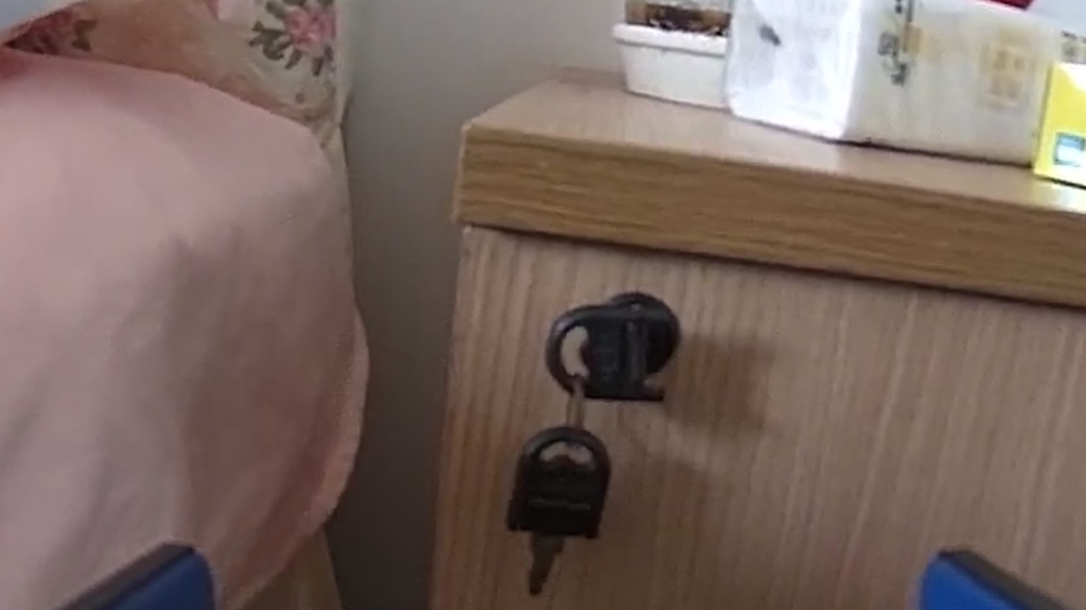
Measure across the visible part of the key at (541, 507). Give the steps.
Real size ≈ 2.4 cm
Opposite edges: (509, 502), (600, 517)
Size in pixels = √((600 − 509)² + (517 − 502)²) = 92 px
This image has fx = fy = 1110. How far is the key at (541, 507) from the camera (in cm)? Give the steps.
Distance = focal length × real size / size in pixels = 1110 × 2.4 / 92 = 29.0 cm
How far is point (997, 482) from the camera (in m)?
0.29
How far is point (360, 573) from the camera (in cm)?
74.4
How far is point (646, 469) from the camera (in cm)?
29.8
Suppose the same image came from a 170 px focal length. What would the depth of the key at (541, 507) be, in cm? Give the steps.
Distance = focal length × real size / size in pixels = 170 × 2.4 / 92 = 4.4 cm
